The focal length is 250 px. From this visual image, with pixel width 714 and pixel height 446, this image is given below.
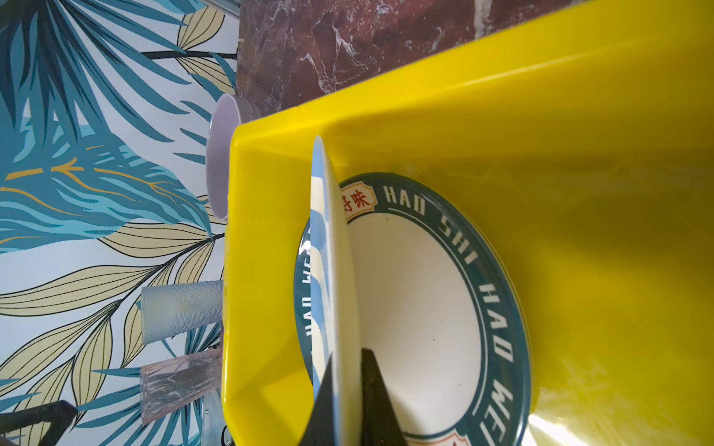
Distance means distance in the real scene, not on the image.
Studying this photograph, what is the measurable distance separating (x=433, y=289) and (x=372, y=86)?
0.109m

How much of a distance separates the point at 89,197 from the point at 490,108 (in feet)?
2.006

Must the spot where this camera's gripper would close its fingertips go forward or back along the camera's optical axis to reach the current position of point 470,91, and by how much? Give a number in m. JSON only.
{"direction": "back", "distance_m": 0.020}

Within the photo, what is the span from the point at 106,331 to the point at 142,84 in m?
0.446

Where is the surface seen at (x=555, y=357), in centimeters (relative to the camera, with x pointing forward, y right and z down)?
(12.9, 10.5, 6.7)

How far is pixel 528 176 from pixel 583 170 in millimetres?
22

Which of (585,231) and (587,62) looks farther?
(585,231)

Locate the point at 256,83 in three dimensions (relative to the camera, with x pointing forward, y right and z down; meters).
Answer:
(0.417, -0.155, -0.210)

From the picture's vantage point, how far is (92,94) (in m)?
0.417

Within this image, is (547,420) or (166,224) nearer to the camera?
(547,420)

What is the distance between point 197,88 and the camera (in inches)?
20.21

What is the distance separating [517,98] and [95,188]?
61.6 cm

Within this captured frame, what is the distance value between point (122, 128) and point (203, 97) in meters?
0.151

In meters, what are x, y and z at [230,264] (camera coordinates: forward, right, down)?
(0.223, -0.107, 0.038)

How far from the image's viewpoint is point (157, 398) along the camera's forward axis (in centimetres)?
41.9

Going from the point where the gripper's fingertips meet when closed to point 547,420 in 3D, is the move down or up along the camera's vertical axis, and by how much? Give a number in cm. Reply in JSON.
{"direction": "down", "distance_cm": 4.9}

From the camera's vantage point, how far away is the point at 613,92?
0.065 m

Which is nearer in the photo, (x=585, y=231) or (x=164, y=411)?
(x=585, y=231)

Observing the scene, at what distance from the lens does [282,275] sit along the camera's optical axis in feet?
0.826

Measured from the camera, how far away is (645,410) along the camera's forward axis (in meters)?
0.107

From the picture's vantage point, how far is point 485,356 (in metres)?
0.128

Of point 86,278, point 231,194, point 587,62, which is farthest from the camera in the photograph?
point 86,278

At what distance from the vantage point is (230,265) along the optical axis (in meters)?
0.223

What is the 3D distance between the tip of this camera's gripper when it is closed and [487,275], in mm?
78

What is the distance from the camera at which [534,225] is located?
0.443 feet

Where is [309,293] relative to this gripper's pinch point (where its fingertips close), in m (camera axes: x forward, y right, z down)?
(0.137, -0.037, 0.014)

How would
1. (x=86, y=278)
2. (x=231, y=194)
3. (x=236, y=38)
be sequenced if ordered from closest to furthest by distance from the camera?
(x=231, y=194)
(x=86, y=278)
(x=236, y=38)
